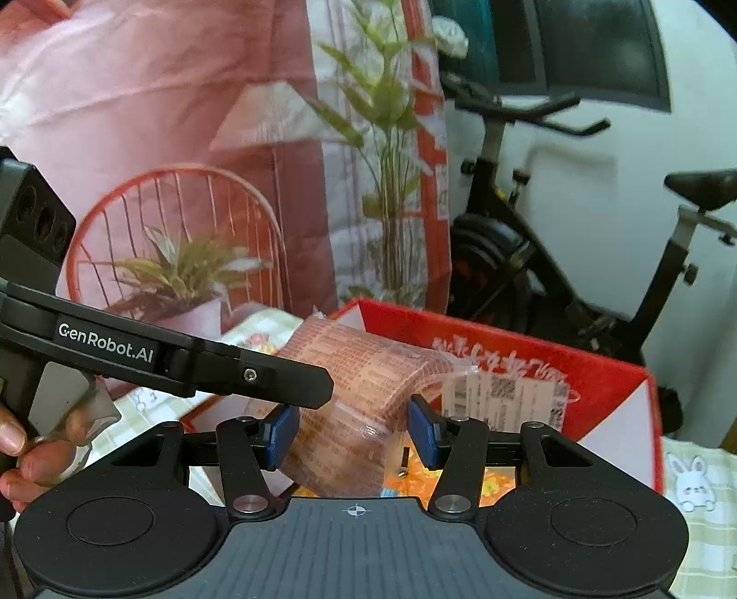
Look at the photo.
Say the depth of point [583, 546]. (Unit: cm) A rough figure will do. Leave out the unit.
4

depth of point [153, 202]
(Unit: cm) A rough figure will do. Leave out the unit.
46

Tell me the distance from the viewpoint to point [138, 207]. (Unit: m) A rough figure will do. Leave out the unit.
0.45

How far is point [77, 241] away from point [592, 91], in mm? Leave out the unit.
1477

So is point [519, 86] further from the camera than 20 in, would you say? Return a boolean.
True

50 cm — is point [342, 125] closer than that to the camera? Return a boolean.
False

